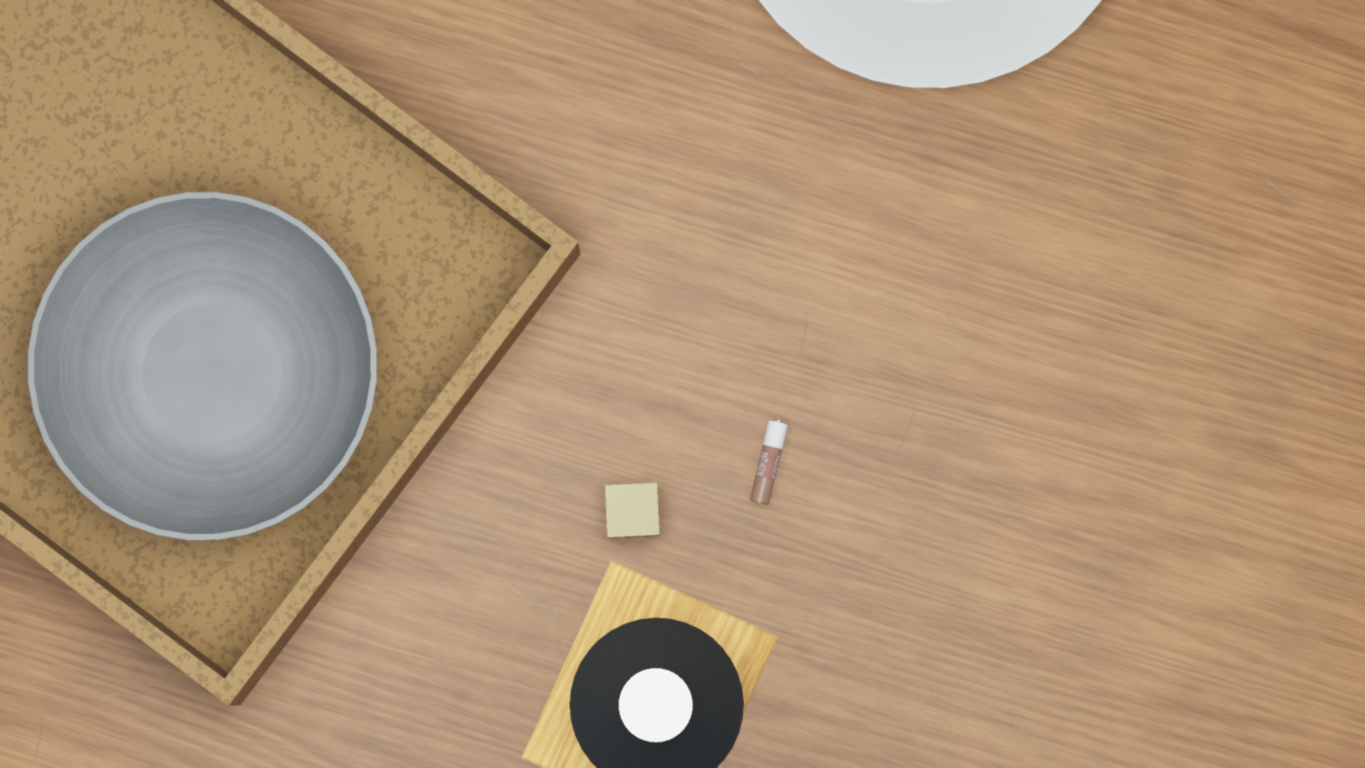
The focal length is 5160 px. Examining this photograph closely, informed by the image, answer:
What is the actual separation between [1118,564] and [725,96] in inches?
12.81

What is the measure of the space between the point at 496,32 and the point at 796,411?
10.17 inches

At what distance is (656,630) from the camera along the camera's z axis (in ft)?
7.321

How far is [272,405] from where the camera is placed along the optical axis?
273.5cm

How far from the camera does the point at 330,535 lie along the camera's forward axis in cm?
273.5

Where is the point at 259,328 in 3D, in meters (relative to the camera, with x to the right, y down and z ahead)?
(-0.224, -0.029, 2.737)

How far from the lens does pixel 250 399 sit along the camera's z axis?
273.5cm

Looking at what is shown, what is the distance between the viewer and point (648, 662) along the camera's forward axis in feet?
7.213

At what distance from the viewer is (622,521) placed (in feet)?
8.895

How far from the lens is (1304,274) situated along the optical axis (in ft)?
9.013

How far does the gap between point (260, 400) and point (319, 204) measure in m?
0.109

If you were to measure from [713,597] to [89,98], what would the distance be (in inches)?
16.77

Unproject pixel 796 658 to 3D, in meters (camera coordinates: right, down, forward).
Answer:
(0.060, 0.146, 2.734)

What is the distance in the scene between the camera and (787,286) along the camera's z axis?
2.746m
